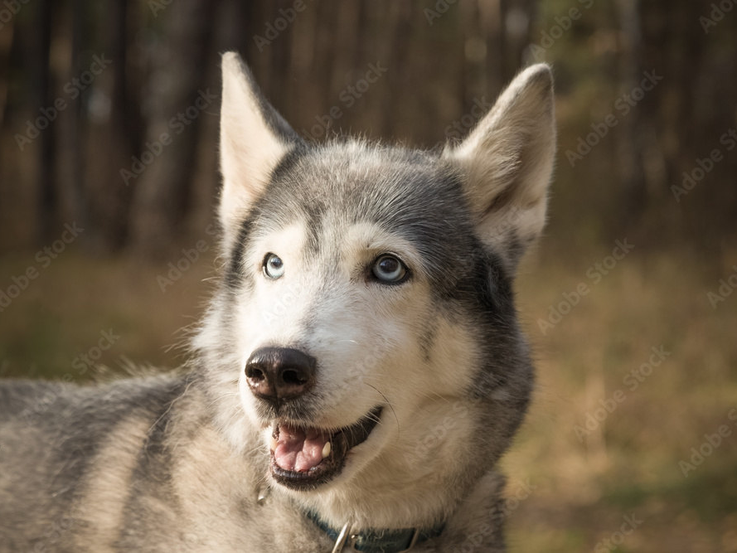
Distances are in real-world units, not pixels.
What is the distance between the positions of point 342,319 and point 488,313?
731 millimetres

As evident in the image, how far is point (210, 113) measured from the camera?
44.3 ft

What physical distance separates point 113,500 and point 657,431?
17.3 ft

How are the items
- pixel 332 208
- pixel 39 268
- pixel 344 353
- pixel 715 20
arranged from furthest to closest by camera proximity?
1. pixel 715 20
2. pixel 39 268
3. pixel 332 208
4. pixel 344 353

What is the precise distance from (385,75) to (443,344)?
19180 mm

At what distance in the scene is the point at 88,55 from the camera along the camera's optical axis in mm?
25356

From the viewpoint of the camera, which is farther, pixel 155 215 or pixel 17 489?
pixel 155 215

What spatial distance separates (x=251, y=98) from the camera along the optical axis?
319 centimetres

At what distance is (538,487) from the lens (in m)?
6.02

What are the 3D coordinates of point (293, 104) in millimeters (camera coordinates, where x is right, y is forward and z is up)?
(-2176, 20048, 5038)

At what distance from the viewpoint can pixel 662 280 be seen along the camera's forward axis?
29.3 feet

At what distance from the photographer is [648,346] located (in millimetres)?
7523

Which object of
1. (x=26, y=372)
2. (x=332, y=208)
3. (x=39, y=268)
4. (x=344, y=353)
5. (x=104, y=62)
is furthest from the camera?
(x=104, y=62)

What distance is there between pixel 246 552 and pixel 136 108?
18421mm

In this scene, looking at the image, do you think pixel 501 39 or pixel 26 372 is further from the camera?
pixel 501 39

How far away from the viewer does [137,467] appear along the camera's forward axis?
9.81 feet

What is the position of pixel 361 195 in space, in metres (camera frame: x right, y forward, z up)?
(-0.03, 2.88, 0.34)

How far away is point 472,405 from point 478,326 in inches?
12.8

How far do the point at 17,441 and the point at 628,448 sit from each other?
17.2 feet

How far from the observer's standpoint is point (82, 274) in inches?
420

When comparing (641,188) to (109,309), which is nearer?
(109,309)

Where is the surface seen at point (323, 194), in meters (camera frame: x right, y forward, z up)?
(-0.19, 2.90, 0.35)

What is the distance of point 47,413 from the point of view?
3475 millimetres
